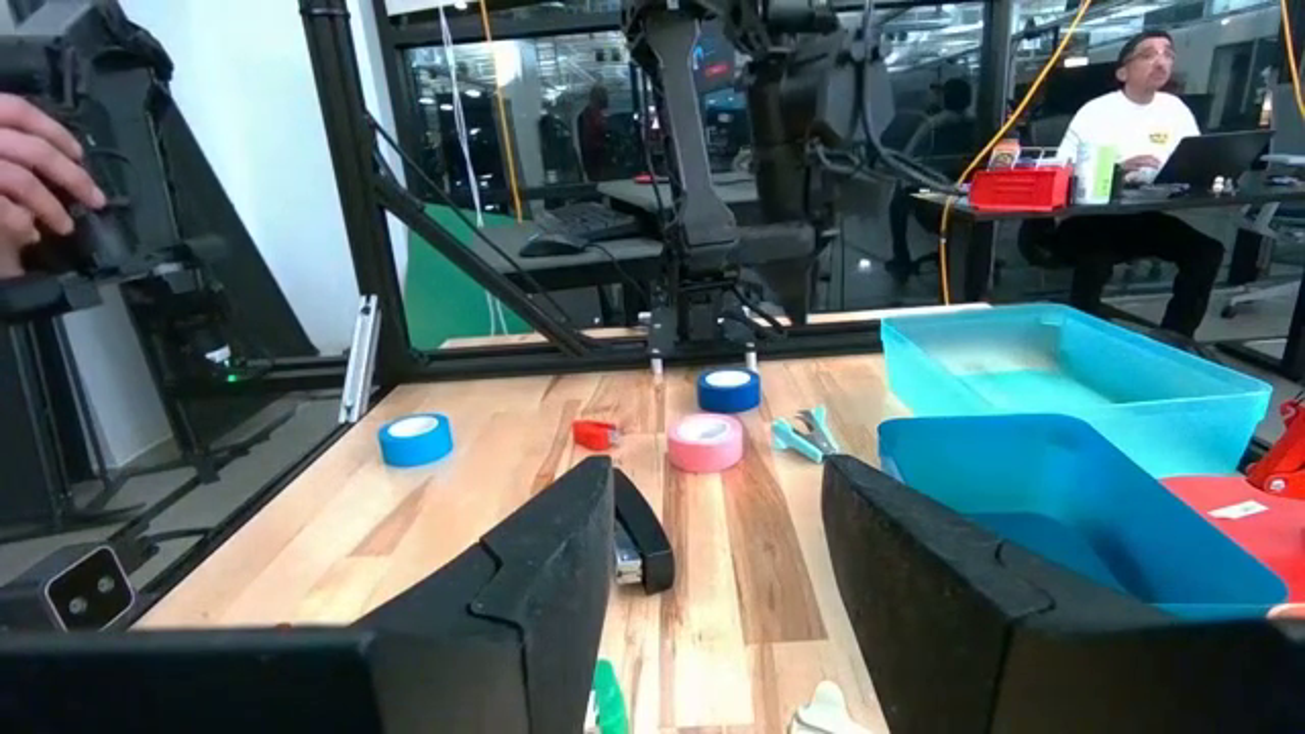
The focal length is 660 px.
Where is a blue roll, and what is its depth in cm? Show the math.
Location: (728, 388)
Edges: (698, 391), (759, 391)
Apparent span = 759 - 698 = 61 px
Real span: about 5.8 cm
Depth = focal length * real span / apparent span = 660 * 5.8 / 61 = 62.8 cm
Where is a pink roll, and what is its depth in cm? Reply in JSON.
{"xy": [710, 441], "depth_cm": 51.8}
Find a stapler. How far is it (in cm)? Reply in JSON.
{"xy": [641, 549], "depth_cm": 38.3}
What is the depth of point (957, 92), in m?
3.447
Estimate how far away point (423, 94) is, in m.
3.415
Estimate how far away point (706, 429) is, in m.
0.546
